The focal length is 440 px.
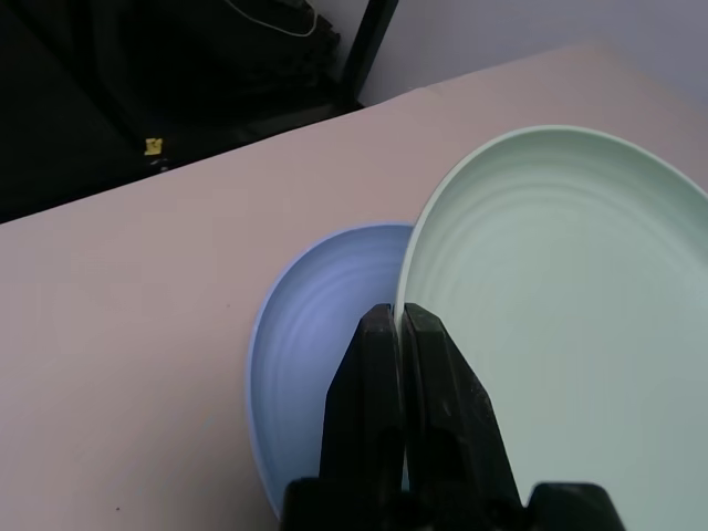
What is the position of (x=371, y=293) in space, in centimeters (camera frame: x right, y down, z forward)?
(0.9, 1.5, 23.2)

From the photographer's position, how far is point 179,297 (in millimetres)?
204

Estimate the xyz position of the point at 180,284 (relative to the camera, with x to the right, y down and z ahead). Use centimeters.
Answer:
(-8.4, 0.9, 20.8)

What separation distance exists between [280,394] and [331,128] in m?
0.217

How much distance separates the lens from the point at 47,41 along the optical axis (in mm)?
988

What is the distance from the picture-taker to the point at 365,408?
9.2 cm

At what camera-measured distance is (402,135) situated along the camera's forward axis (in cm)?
35.7

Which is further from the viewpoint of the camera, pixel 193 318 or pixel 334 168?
pixel 334 168

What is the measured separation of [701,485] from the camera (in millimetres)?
176

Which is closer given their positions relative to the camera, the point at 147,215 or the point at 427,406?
the point at 427,406

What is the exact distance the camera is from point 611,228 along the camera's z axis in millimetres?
208

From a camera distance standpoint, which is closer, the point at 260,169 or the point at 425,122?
the point at 260,169

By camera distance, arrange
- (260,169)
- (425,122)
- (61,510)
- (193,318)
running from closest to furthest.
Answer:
1. (61,510)
2. (193,318)
3. (260,169)
4. (425,122)

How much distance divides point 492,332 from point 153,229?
0.173 m

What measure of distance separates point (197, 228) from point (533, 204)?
17.0cm

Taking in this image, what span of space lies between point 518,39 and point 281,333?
121.0 cm

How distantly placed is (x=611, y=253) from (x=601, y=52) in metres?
0.699

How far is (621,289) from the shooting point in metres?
0.203

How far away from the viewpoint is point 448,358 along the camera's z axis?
10.7cm

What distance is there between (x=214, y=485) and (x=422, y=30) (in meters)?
1.503

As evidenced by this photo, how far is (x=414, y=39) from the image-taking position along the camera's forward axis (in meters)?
1.411

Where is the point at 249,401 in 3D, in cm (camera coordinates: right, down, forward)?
(-4.1, 5.3, 17.0)

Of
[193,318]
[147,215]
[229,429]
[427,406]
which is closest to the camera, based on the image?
[427,406]
